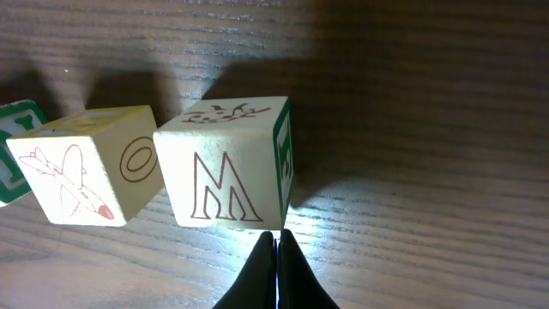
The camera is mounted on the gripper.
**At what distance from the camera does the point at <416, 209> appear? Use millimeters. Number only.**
97

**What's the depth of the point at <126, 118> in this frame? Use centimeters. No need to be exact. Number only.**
9

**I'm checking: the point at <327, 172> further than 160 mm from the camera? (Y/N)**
N.

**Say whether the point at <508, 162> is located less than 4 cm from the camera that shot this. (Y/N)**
N.

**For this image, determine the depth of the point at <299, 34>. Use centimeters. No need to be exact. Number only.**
8

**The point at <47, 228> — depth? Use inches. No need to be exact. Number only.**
5

